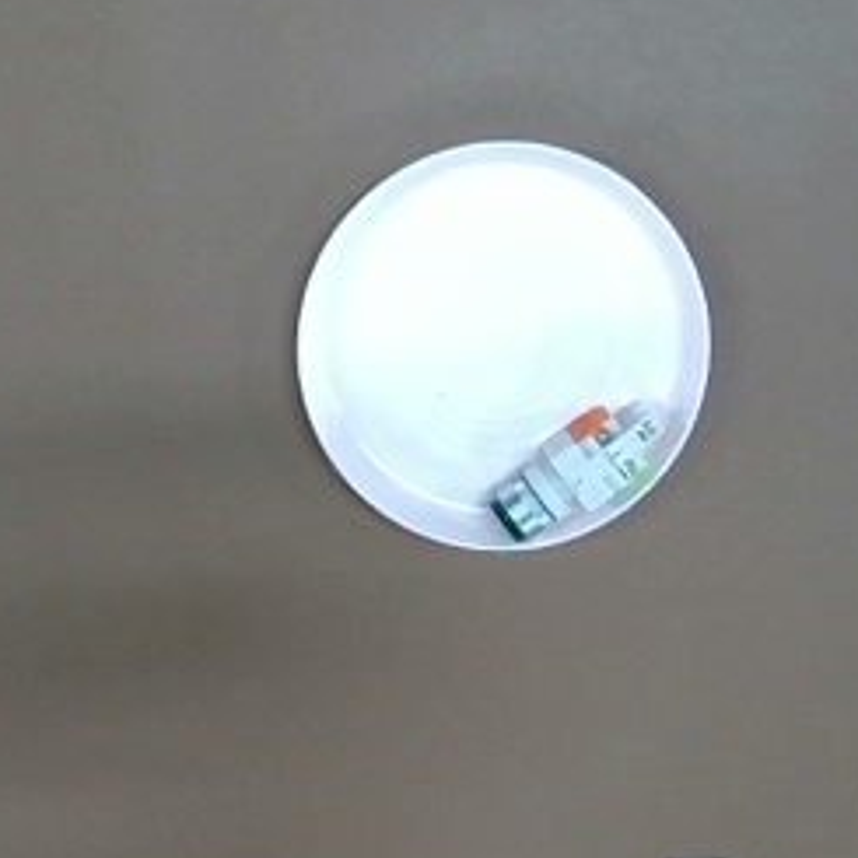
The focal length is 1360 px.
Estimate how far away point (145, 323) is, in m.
0.63
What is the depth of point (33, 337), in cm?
63.2
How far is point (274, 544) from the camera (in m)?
0.64
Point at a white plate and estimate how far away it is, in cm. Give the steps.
Pixel: (506, 288)
Endpoints: (299, 346), (709, 346)
Span in the image = 709 - 299 = 410 px
Real span: about 18.4 cm
Distance from the camera = focal length * real span / span in the image = 1360 * 18.4 / 410 = 61.0 cm
